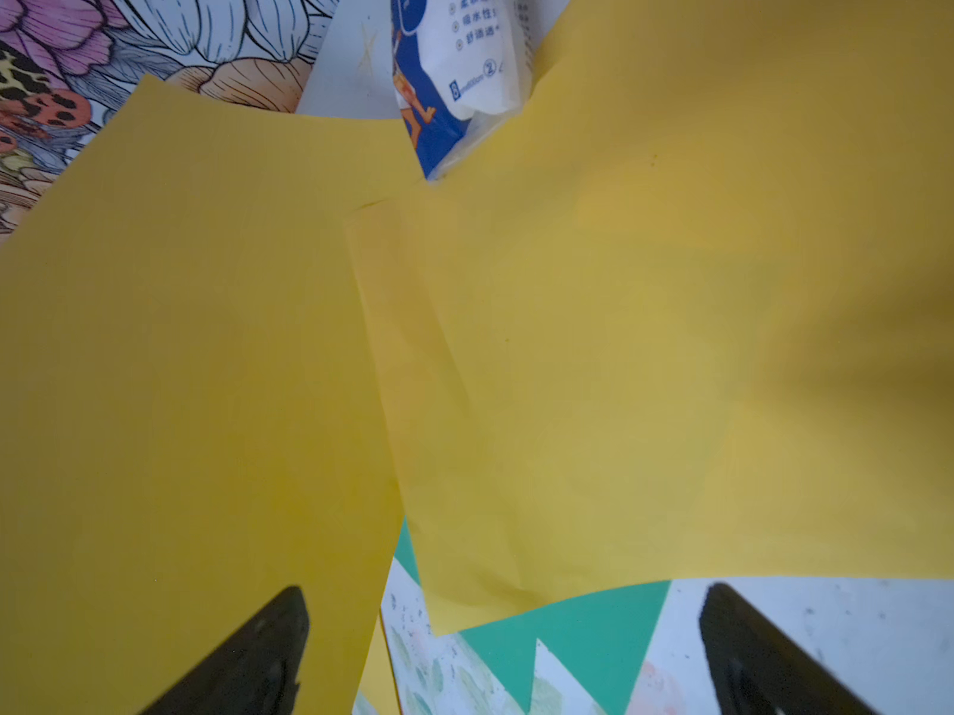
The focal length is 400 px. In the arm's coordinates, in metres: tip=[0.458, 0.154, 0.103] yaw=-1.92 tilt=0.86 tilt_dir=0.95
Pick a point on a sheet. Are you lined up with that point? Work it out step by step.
Sheet: pixel (727, 316)
Going straight down, the gripper lands at: (690, 468)
Offset right in the image ≈ 0.005 m
Offset up in the image ≈ 0.056 m
Image right, in the arm's axes = (cos(yaw), sin(yaw)) = (cos(-1.92), sin(-1.92)) = (-0.342, -0.940)
Image up, in the arm's axes = (-sin(yaw), cos(yaw)) = (0.940, -0.342)
Move = offset right × image right + offset up × image up = 0.005 × (-0.342, -0.940) + 0.056 × (0.940, -0.342) = (0.051, -0.024) m
Goal = tip + move = (0.458, 0.154) + (0.051, -0.024) = (0.509, 0.130) m
Distance to move = √(0.051² + (-0.024)²) = 0.056 m
Lined up (within 0.02 m)? 0.056 ≥ 0.02, so no
